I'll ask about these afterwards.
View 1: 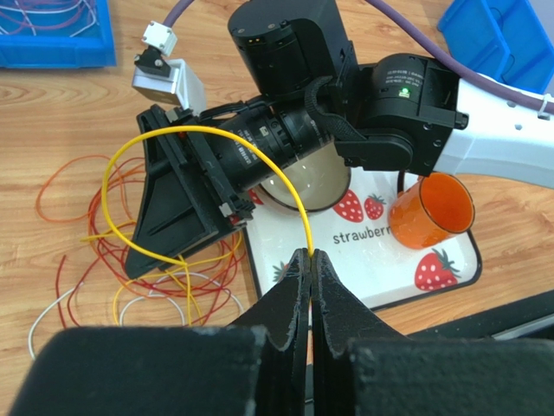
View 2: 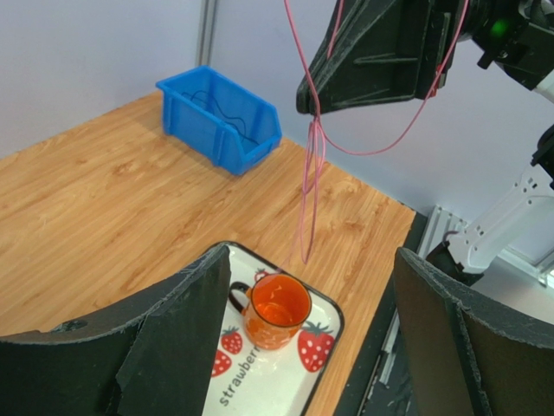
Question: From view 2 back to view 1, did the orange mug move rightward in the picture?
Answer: Yes.

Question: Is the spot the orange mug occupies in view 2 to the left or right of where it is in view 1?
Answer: Left.

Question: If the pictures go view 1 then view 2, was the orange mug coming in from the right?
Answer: Yes.

